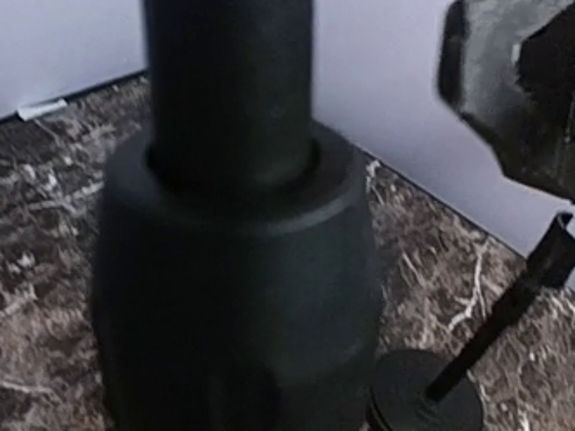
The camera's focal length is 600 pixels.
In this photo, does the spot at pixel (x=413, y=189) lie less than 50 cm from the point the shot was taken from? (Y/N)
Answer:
N
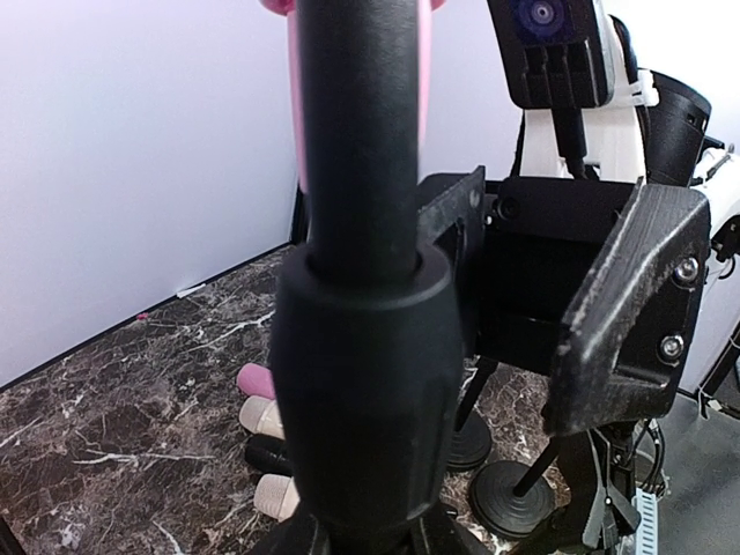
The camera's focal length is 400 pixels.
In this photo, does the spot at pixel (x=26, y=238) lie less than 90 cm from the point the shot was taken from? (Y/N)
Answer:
Y
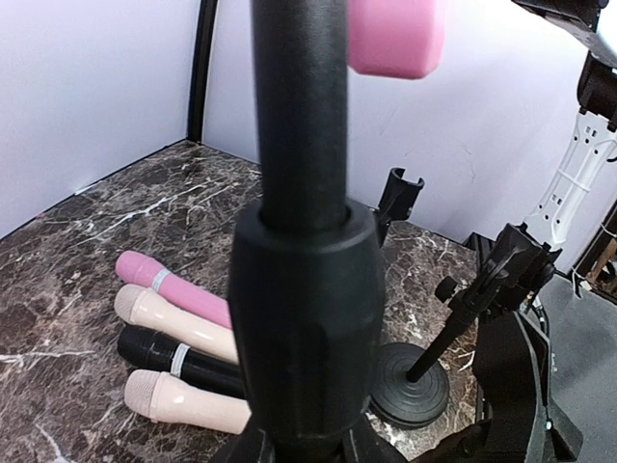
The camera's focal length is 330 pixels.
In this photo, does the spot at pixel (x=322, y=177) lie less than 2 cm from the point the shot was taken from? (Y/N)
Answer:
N
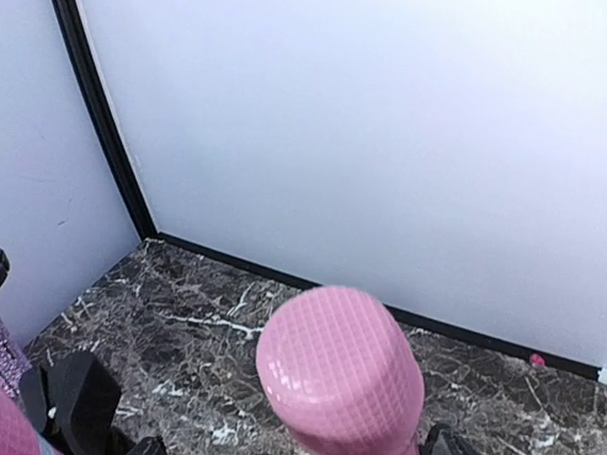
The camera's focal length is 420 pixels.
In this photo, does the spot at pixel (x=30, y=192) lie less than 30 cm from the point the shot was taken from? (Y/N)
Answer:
N
